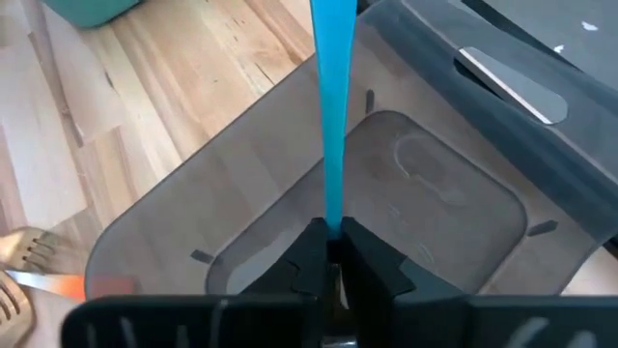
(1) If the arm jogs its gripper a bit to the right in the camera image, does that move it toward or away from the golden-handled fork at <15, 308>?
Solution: away from
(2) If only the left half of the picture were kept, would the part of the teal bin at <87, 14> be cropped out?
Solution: no
